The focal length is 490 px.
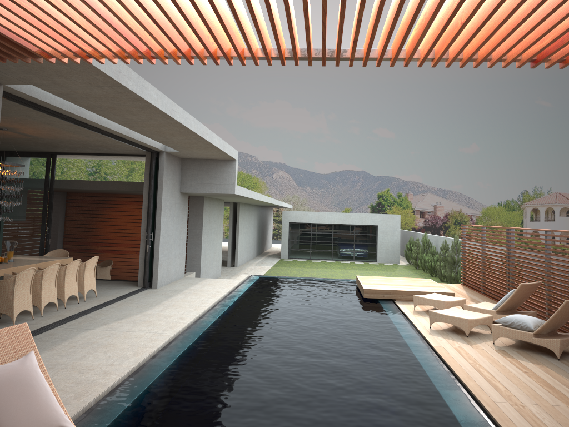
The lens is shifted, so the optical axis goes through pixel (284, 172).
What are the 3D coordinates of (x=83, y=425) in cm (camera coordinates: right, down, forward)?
(-172, 216, 420)

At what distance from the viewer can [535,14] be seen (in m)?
3.08

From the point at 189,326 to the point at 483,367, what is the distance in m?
4.39

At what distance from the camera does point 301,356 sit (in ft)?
21.3

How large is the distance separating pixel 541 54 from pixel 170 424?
4.31 meters

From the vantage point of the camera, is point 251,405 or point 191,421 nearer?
point 191,421

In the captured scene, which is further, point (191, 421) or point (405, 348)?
point (405, 348)

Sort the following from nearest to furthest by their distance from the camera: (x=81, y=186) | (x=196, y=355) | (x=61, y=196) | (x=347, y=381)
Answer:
(x=347, y=381)
(x=196, y=355)
(x=81, y=186)
(x=61, y=196)

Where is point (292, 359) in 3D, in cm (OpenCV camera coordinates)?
(10, 241, 631)

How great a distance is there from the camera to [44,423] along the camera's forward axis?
2518mm

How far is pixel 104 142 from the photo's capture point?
1057 cm

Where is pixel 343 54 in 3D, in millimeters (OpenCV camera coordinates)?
(477, -947, 3959)

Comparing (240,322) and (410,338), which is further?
(240,322)

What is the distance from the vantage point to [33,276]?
7887 millimetres

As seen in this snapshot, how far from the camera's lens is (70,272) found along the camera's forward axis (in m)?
9.04

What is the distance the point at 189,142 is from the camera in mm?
10215

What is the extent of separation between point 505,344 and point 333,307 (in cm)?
350

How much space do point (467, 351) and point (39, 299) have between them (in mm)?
6759

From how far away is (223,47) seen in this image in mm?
3759

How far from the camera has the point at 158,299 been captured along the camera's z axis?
10.2 metres

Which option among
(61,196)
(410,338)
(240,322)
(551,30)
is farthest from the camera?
(61,196)

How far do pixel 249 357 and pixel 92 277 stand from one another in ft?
16.3

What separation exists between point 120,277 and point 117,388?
11831 mm
